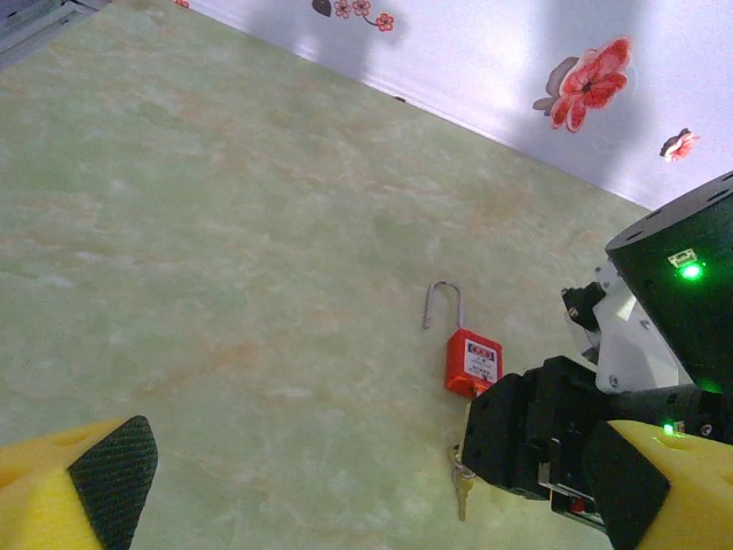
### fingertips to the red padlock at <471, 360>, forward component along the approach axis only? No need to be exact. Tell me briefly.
The red padlock at <471, 360>: 19 cm.

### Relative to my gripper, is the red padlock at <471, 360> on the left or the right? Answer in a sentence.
For the red padlock at <471, 360>, it's right.

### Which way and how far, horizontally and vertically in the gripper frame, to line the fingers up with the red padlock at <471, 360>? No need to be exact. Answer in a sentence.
Move 7 cm right and 15 cm down.

